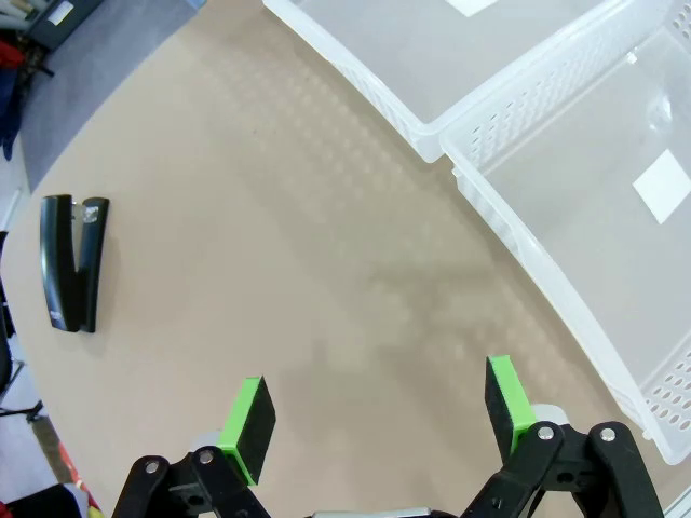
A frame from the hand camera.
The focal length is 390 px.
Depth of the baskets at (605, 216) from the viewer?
218 millimeters.
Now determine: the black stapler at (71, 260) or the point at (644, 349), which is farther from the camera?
The black stapler at (71, 260).
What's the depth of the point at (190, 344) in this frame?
272 millimeters.
